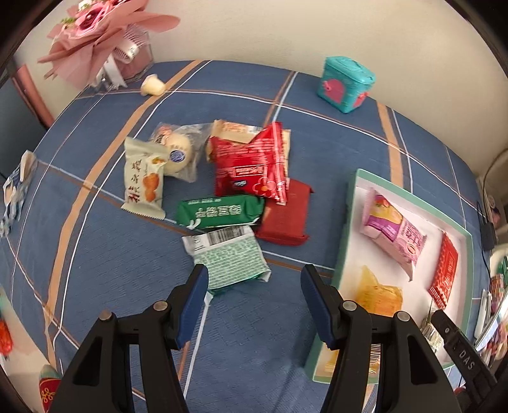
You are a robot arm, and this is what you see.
Let's figure out how wide the green pack at (233, 210) is. (Unit: mm) No need to be exact. Digits only.

25

distance camera the green pack at (233, 210)
(Unit: mm) No need to be exact. Digits only.

162

From the camera, how far is the bright red pack at (253, 166) (mm)? No need to be exact. Digits only.

164

Actual length of the green pack at (233, 210), please. (Unit: mm) No need to be exact. Digits only.

76

